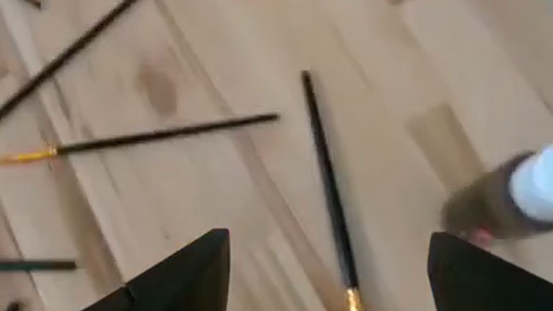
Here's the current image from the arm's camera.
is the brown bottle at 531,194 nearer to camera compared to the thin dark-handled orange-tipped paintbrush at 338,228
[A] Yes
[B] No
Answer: A
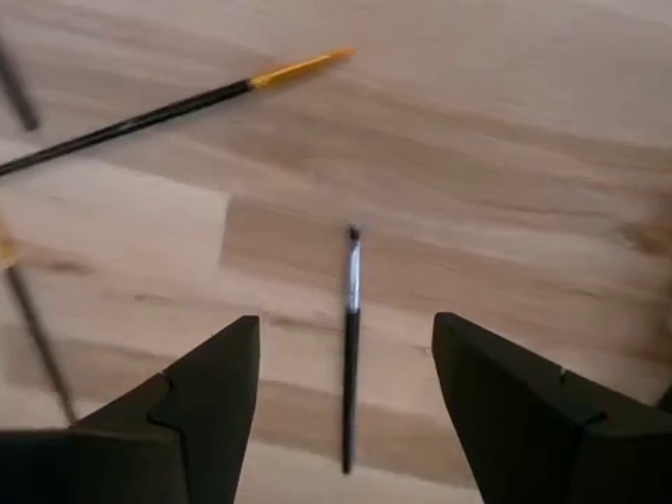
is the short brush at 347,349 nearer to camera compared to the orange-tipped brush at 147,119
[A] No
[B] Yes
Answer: A
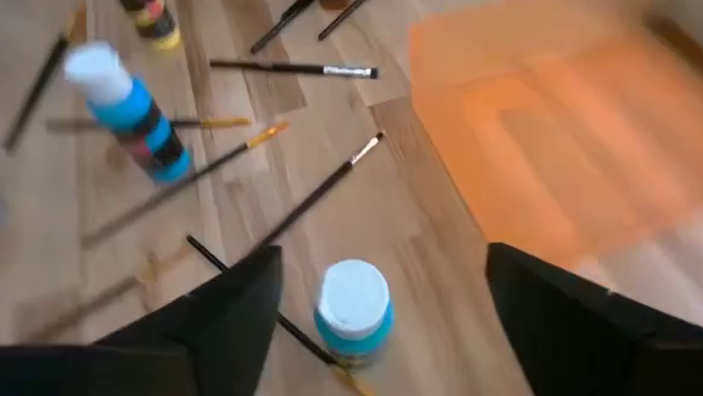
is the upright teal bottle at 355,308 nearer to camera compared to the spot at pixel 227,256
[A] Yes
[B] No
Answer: A
